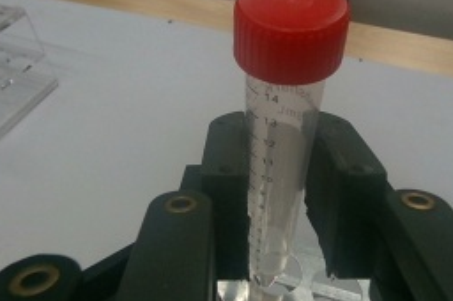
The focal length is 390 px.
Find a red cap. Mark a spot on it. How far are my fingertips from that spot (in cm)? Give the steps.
Where the fingertips would meet: pixel (279, 171), depth ≈ 11.2 cm
Red cap: pixel (292, 13), depth ≈ 6.1 cm
Forward = object depth - fingertip depth = 6.1 - 11.2 = -5.1 cm
Right of the fingertips ≈ -0.2 cm
Down from the fingertips ≈ -2.8 cm
Distance = √(forward² + right² + down²) = √((-5.1)² + (-0.2)² + (-2.8)²) = 5.8 cm
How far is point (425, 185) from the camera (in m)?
0.267
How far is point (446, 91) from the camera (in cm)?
33.5
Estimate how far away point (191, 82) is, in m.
0.342
